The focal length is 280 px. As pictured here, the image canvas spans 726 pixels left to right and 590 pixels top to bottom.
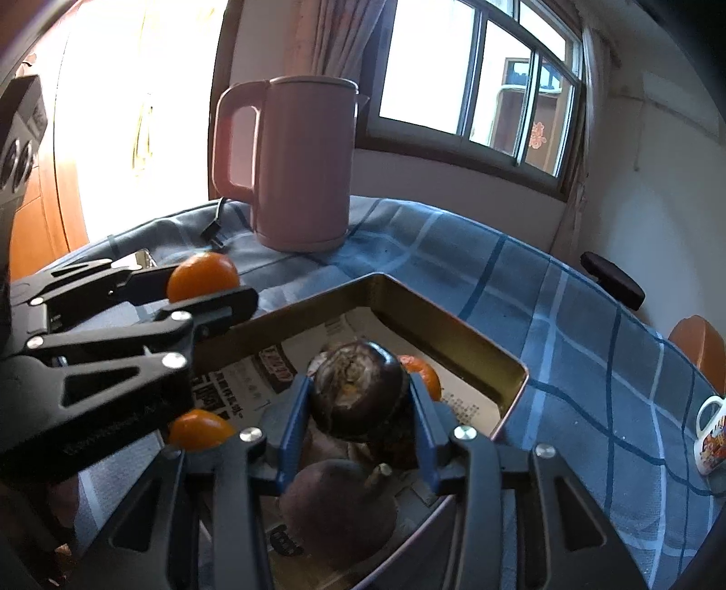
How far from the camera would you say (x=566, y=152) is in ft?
4.658

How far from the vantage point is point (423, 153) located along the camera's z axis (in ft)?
3.549

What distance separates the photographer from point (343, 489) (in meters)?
0.092

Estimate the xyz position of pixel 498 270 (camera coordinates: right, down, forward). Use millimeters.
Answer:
(185, -52, 320)

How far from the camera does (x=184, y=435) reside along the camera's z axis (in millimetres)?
107

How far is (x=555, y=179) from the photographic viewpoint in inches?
61.41

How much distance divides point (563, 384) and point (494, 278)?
0.522ft

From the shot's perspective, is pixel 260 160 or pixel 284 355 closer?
pixel 284 355

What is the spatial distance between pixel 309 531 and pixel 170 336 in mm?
88

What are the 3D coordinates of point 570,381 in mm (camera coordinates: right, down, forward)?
(214, 70, 208)

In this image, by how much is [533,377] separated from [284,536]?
0.234 metres

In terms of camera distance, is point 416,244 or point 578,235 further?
point 578,235

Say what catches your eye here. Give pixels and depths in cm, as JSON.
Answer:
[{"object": "dark purple fruit", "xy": [357, 391], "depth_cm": 9.9}]

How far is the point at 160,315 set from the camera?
8.9 cm

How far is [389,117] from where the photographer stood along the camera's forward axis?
39.92 inches

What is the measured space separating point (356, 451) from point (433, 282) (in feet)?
0.787

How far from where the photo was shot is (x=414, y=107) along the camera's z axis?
1.021 m

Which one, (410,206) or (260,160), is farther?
(410,206)
